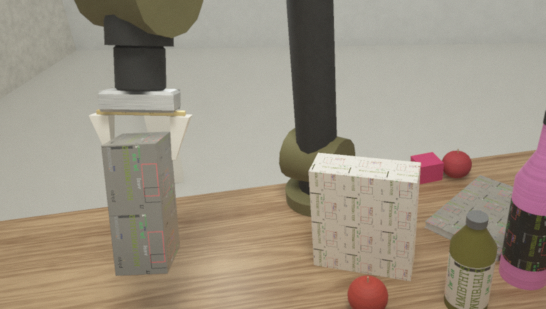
how far the bottle at x=470, y=264 from the block at x=429, y=167
Use millimetres. -> 387 mm.
I'd like the distance from the camera to the box at x=141, y=202. Use millimetres. -> 631 mm.
Where along the depth axis is the bottle at x=470, y=264, counting from the camera? Use millimetres. -> 746 mm.
